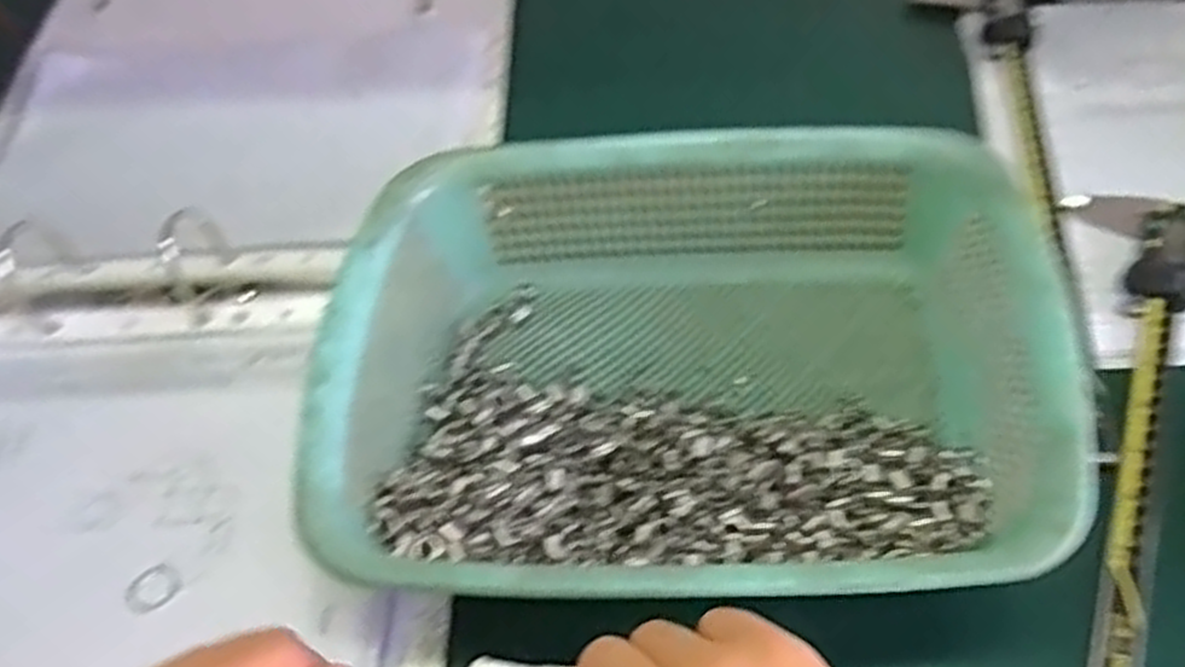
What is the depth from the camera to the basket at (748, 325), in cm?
41.0
